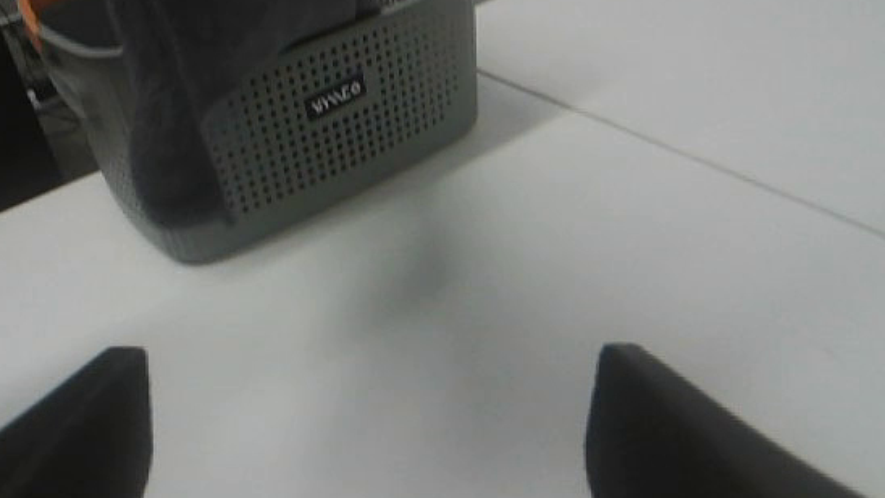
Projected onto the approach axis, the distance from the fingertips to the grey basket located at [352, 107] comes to 439 mm.
